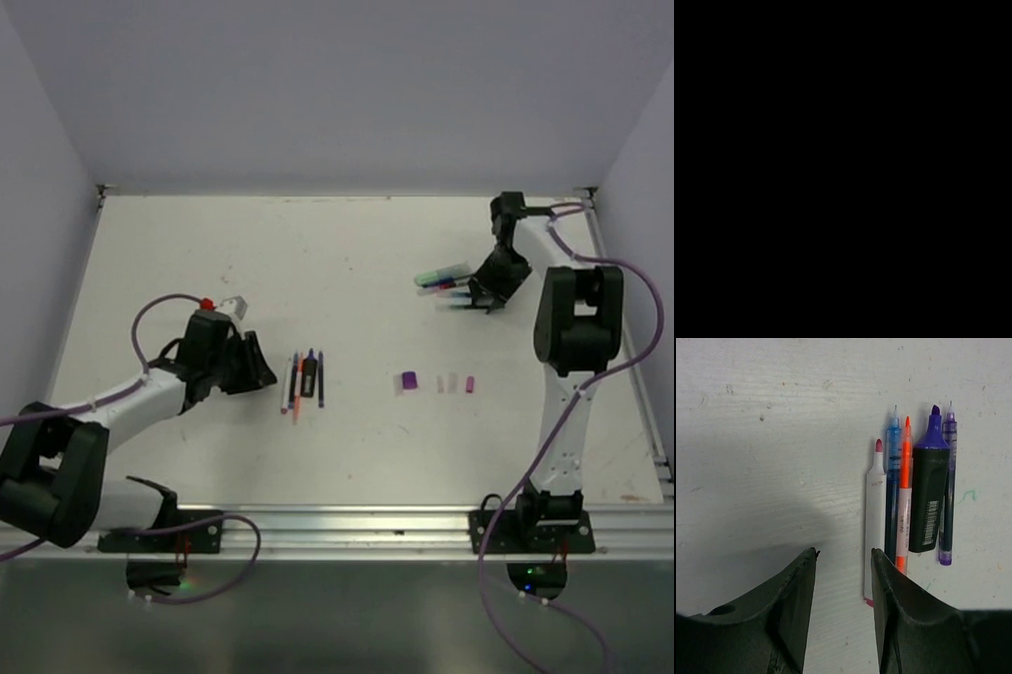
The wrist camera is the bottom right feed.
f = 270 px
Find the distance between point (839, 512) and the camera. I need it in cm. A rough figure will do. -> The depth is 17cm.
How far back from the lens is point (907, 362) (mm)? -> Estimated at 164mm.
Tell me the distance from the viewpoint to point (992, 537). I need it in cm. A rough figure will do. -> Estimated at 24cm.
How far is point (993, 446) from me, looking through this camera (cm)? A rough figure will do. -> Depth: 21cm.
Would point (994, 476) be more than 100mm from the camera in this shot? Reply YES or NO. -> YES
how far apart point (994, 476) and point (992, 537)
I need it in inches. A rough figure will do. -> That's roughly 2in.
